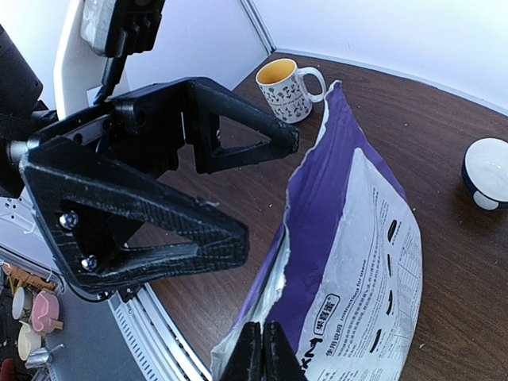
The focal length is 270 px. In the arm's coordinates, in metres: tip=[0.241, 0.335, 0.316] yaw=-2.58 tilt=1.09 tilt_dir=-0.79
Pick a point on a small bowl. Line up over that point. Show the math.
Small bowl: pixel (486, 159)
Spot straight below the gripper: (349, 345)
Offset right in the image ≈ 0.279 m
Offset up in the image ≈ 0.211 m
Image right, in the arm's axes = (cos(yaw), sin(yaw)) = (cos(-2.58), sin(-2.58)) = (-0.846, -0.533)
Image up, in the arm's axes = (-sin(yaw), cos(yaw)) = (0.533, -0.846)
Move = offset right × image right + offset up × image up = 0.279 × (-0.846, -0.533) + 0.211 × (0.533, -0.846) = (-0.124, -0.327) m
New position = tip + move = (0.241, 0.335) + (-0.124, -0.327) = (0.117, 0.008) m
Length of the move = √((-0.124)² + (-0.327)²) = 0.350 m
Lined up before moving (within 0.02 m)? 0.350 ≥ 0.02, so no
